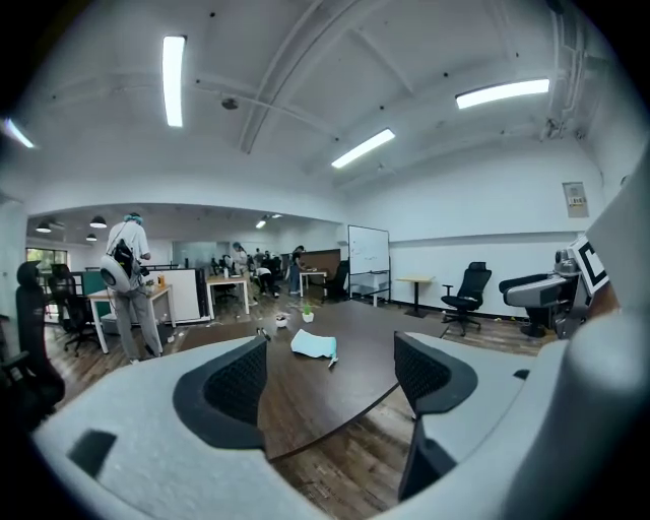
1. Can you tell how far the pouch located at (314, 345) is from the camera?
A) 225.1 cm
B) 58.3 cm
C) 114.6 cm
B
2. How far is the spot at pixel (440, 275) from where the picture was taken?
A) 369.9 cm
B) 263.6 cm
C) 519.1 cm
B
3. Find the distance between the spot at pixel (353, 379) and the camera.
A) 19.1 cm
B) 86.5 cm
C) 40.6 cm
C
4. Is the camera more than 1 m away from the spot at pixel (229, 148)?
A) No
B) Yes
B
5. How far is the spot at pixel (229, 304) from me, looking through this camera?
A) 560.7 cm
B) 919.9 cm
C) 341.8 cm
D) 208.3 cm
C
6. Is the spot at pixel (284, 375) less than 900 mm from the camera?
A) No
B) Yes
B
